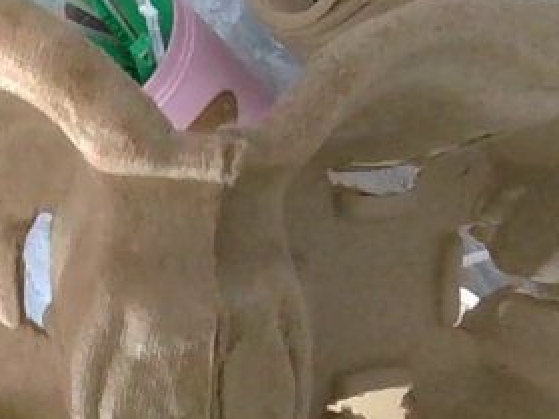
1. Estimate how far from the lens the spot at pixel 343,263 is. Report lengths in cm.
Looks like 13.8 cm.
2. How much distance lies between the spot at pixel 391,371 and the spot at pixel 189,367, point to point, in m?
I'd say 0.065 m.
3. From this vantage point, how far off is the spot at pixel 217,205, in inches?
Somewhere near 3.5 in.
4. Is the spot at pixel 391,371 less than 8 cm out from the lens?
No
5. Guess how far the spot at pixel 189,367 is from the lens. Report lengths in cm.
Roughly 8.8 cm from the viewpoint.
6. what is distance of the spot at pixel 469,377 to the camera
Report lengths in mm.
Roughly 146 mm from the viewpoint.
